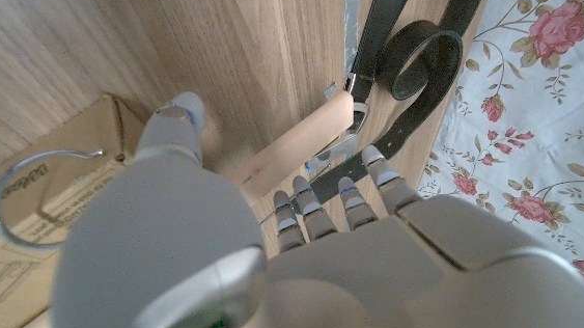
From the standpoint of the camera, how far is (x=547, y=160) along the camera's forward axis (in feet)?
1.215

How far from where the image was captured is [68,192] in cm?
11.5

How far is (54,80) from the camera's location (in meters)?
0.144

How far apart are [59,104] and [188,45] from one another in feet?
0.279

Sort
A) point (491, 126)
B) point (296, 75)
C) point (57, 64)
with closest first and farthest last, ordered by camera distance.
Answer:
point (57, 64) → point (296, 75) → point (491, 126)

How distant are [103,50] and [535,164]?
59.4 cm

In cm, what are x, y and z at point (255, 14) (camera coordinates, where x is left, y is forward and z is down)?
(2.7, 18.3, -10.5)

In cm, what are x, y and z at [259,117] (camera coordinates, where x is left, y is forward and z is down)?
(3.1, 23.2, -4.2)

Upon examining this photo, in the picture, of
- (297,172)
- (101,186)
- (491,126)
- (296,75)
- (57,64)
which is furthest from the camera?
(491,126)

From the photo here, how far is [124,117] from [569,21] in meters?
0.501

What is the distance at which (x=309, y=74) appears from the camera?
0.779 feet

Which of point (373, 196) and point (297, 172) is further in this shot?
point (373, 196)

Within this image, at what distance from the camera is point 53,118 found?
6.00 inches

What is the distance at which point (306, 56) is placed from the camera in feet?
0.740

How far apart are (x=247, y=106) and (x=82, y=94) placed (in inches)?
4.43

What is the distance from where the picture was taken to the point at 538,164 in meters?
0.383

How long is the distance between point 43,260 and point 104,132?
6.8cm

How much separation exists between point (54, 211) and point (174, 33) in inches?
4.64

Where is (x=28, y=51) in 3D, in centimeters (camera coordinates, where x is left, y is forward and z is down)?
(14.2, 13.4, -5.5)

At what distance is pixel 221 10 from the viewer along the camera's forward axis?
171 mm

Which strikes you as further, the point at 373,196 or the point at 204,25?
the point at 373,196

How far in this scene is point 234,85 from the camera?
202 mm

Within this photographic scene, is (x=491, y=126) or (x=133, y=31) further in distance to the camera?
(x=491, y=126)
